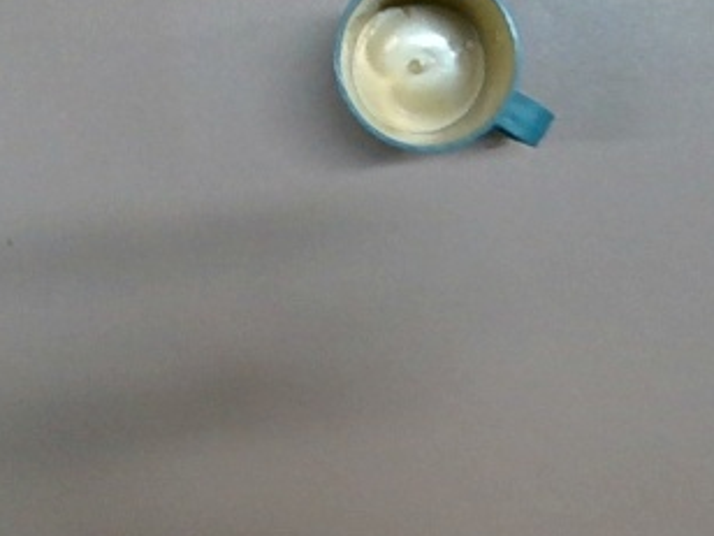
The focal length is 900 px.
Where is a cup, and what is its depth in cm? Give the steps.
Position in the image: (427, 56)
Endpoints: (334, 61), (519, 50)
Apparent size = √((519 - 334)² + (61 - 50)²) = 185 px
Real size ≈ 9.3 cm
Distance = focal length · real size / apparent size = 900 · 9.3 / 185 = 45.2 cm
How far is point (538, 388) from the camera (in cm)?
52.7
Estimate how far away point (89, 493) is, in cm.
55.0
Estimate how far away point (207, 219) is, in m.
0.514
